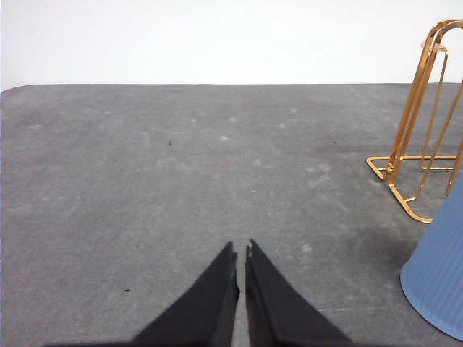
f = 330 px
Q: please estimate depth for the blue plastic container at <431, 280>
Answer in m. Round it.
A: Approx. 0.23 metres.
